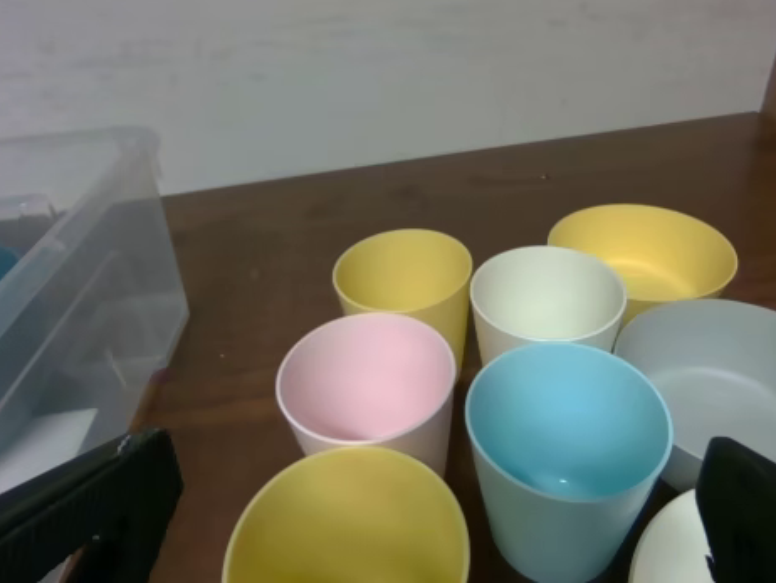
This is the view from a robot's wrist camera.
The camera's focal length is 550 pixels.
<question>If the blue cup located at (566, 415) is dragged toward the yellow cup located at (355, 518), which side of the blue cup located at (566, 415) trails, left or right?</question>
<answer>right</answer>
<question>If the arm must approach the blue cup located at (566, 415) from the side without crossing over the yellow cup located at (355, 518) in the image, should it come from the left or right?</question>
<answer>right</answer>
